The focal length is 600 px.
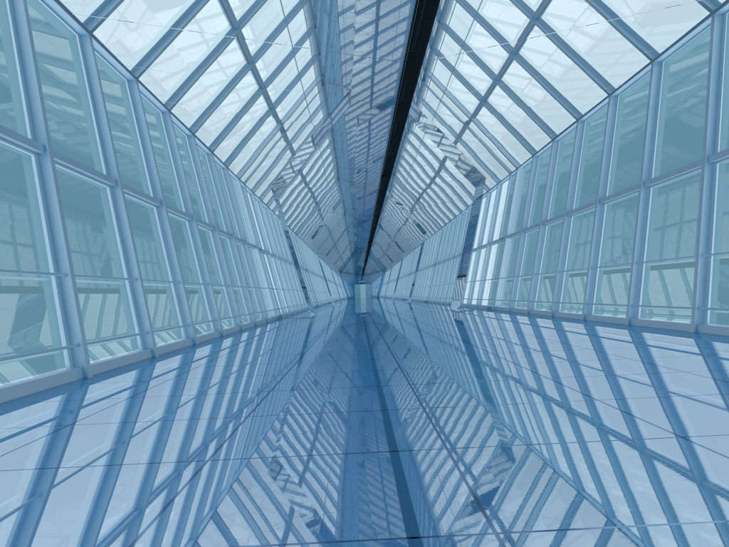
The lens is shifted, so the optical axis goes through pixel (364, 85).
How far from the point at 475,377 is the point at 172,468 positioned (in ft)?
9.18

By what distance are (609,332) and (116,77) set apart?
31825 mm

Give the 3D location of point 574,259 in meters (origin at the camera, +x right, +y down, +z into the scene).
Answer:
(10.21, 8.47, 29.36)

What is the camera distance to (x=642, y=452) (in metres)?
2.37

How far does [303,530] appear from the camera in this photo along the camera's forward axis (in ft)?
5.67

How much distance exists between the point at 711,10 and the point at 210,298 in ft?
32.8

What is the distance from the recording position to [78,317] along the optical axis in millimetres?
5805

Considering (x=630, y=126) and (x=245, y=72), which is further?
(x=630, y=126)

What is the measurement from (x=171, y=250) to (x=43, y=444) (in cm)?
716

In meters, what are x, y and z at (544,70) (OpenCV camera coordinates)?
(2.97, -0.24, 9.97)

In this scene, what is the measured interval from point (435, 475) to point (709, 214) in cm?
746

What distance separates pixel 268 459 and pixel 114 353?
25.5 meters

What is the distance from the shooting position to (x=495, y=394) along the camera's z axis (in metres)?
3.83

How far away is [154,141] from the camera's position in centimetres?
3049

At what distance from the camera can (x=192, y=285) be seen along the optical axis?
2374 centimetres

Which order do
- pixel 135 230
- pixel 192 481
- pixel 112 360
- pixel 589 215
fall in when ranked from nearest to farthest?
pixel 192 481 → pixel 112 360 → pixel 135 230 → pixel 589 215

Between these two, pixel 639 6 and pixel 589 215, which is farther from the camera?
pixel 589 215

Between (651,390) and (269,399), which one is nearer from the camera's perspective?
(651,390)

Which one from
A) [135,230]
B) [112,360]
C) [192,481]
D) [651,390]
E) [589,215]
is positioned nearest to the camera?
[192,481]

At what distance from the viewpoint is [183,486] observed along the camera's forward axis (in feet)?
7.21

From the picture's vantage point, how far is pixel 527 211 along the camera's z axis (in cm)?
1807

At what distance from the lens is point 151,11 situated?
7.81 metres

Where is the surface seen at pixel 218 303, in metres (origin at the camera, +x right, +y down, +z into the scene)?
(-5.83, 8.74, 24.16)
